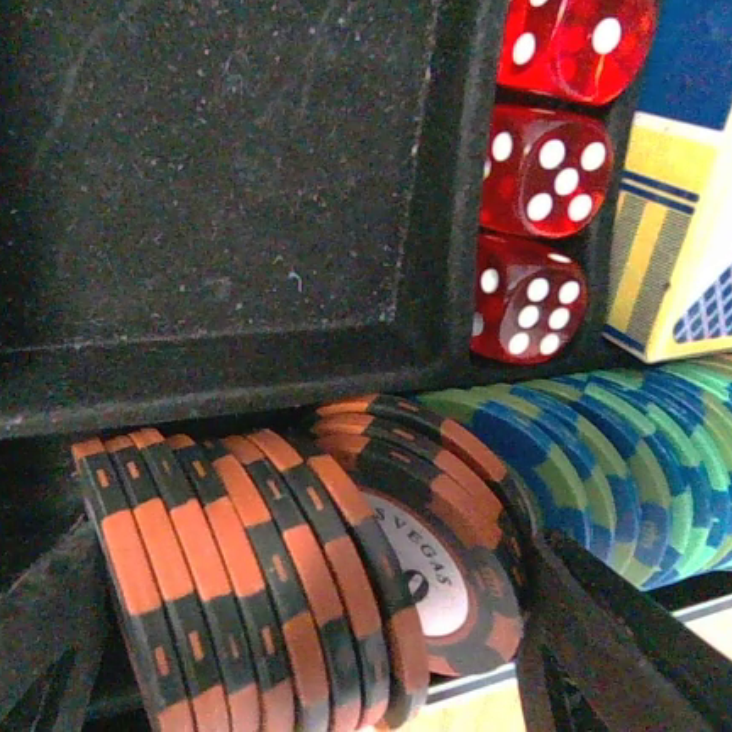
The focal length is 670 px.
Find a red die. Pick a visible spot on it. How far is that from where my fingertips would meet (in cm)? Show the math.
Where the fingertips would meet: pixel (316, 548), depth ≈ 9.6 cm
Red die: pixel (583, 11), depth ≈ 8.9 cm
Ahead = object depth - fingertip depth = 8.9 - 9.6 = -0.7 cm
Right of the fingertips ≈ 3.6 cm
Down from the fingertips ≈ -7.5 cm
Distance = sqrt(ahead^2 + right^2 + down^2) = sqrt((-0.7)^2 + 3.6^2 + (-7.5)^2) = 8.3 cm
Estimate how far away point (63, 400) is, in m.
0.089
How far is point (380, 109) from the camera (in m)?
0.096
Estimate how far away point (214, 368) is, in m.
0.097
